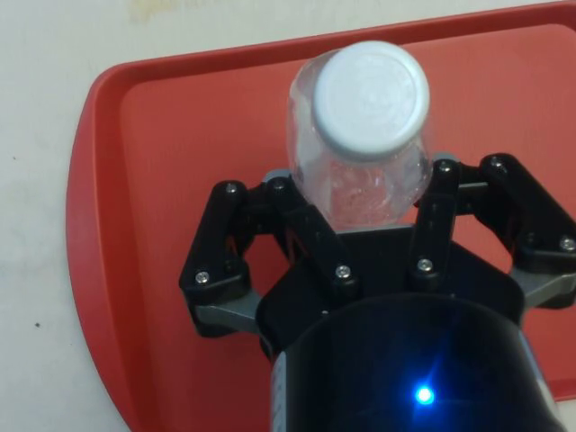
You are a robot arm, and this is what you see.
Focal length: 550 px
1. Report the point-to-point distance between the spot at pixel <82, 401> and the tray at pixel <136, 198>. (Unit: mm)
144
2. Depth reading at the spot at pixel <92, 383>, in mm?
379
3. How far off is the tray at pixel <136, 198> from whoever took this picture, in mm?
380
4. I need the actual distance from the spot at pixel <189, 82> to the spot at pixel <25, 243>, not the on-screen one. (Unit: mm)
159
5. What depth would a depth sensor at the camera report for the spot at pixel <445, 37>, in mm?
380
